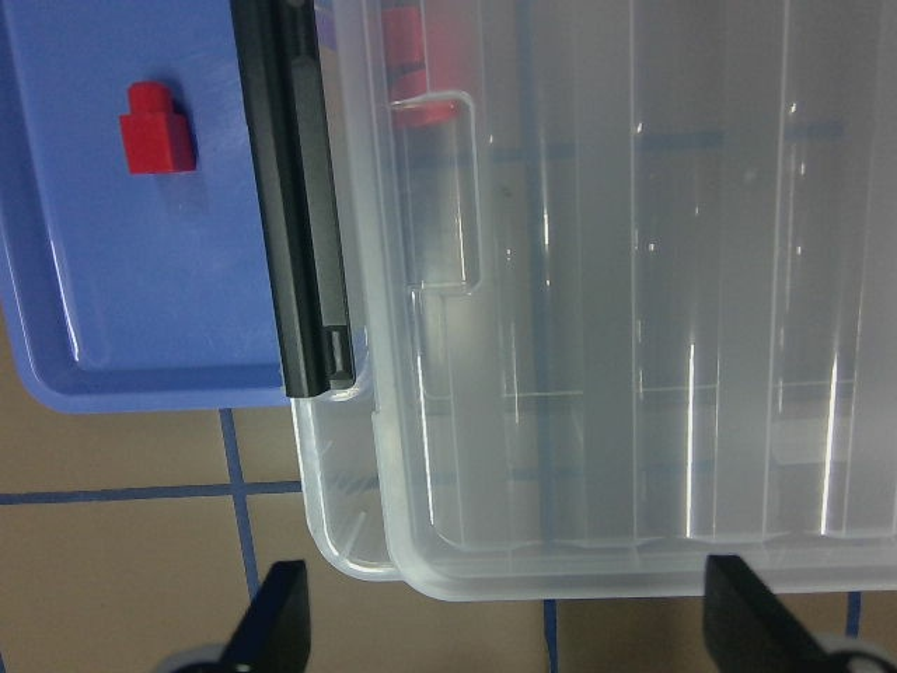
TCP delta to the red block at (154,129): 8.1 inches left, then 6.4 inches up, then 10.9 inches forward
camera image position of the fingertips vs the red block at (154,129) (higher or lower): lower
